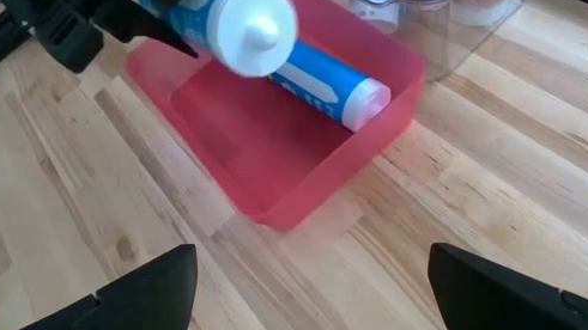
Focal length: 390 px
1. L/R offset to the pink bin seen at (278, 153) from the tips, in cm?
1.7 cm left
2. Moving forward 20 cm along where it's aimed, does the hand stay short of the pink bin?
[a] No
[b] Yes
b
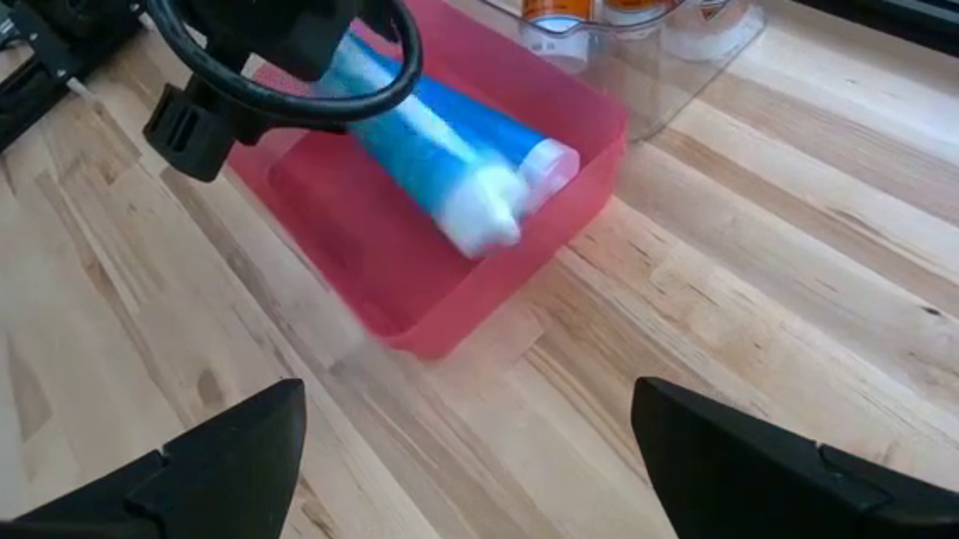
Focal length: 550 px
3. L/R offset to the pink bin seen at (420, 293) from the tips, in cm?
1.7 cm left
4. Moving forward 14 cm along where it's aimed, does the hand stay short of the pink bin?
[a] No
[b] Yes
b
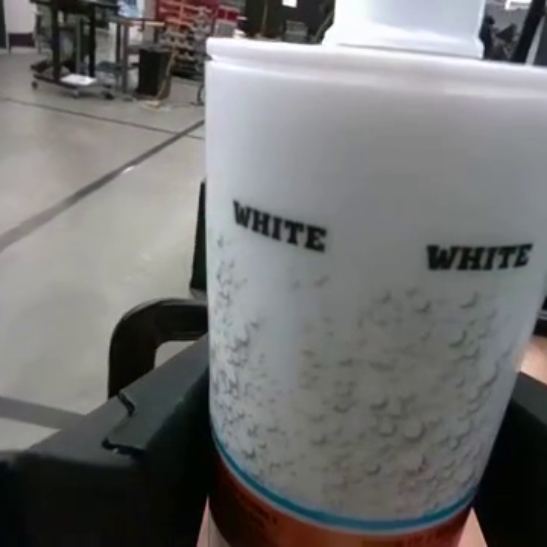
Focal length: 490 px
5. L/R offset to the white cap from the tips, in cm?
0.4 cm right
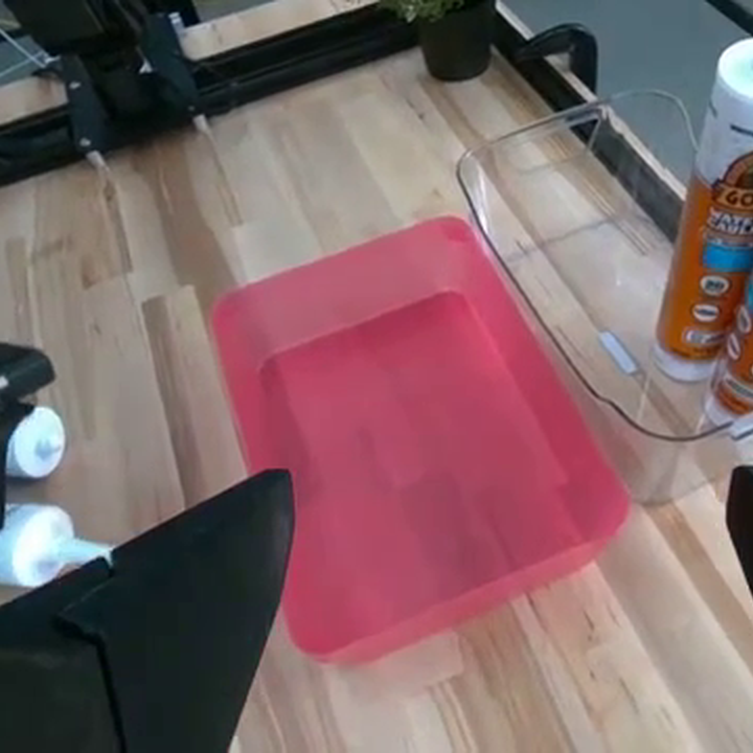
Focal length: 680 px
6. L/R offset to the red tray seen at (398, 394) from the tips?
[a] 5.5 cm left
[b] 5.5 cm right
a
